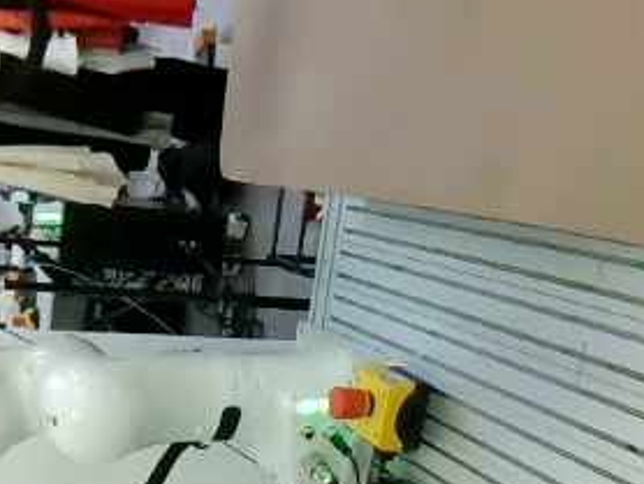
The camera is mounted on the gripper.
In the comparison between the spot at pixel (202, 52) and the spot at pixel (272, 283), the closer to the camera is the spot at pixel (272, 283).
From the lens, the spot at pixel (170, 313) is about 3.65 m away.
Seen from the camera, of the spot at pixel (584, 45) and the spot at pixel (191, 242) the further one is the spot at pixel (191, 242).
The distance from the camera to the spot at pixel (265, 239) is 3.24 m.
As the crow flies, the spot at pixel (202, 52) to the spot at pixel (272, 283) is 1.20 m.
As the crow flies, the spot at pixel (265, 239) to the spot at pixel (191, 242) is 0.34 m.
